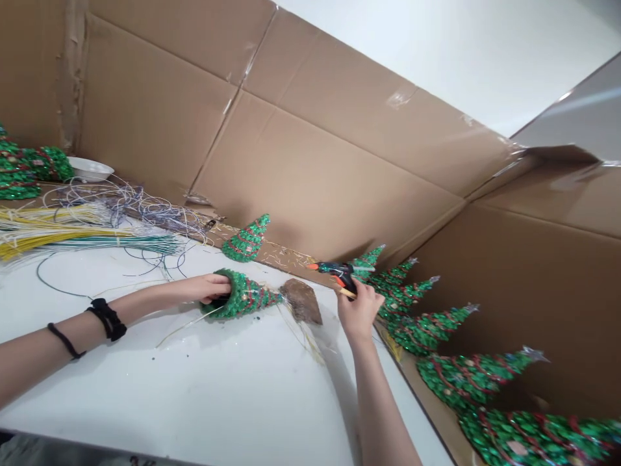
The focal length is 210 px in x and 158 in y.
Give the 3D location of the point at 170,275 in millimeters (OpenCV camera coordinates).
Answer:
(-260, 107, 336)

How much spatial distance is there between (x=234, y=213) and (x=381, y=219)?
474mm

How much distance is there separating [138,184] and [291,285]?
548 mm

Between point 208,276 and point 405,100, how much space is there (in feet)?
2.116

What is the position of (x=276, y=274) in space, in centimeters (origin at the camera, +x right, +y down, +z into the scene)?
(-9.4, 14.8, 54.8)

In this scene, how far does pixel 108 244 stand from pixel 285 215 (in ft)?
1.575

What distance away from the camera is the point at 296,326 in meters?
0.413

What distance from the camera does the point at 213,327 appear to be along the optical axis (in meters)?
0.303

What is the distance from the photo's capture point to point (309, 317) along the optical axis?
453 mm

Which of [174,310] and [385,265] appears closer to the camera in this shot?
[174,310]

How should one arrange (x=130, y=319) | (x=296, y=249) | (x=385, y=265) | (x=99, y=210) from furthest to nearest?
(x=385, y=265), (x=296, y=249), (x=99, y=210), (x=130, y=319)

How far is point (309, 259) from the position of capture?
75.1cm

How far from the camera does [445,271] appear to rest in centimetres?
93.3

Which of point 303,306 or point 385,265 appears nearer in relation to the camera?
point 303,306

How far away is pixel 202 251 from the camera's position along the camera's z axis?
466 mm

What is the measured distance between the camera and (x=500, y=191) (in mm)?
733

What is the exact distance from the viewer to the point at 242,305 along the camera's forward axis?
1.002ft

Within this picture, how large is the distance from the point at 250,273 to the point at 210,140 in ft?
1.566

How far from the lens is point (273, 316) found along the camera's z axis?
40.3 cm

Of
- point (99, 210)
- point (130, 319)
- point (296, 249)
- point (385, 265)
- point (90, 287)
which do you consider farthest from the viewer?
point (385, 265)

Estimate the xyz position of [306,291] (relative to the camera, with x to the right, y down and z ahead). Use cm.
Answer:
(-1.5, 20.0, 54.5)

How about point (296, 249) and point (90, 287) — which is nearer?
point (90, 287)

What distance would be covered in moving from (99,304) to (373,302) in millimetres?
411
